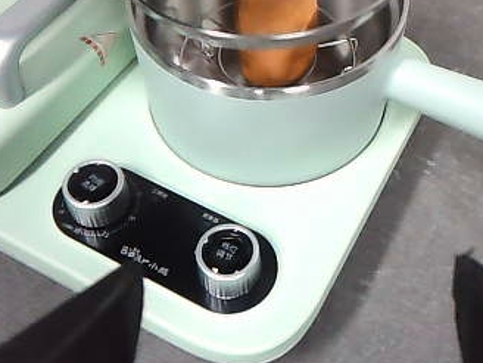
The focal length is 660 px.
What's the forward offset of the potato at pixel (274, 12) from the fingertips along the tool axis? A rough figure will do. Spell it out. Twenty-five centimetres
which way to nudge the arm for the potato at pixel (274, 12), left or right Left
For the next grasp on the small steamer at pixel (264, 115), shift left or shift right? Left
How far must you still advance to be level with the small steamer at pixel (264, 115)? A rough figure will do. Spell it out. Twenty-one centimetres
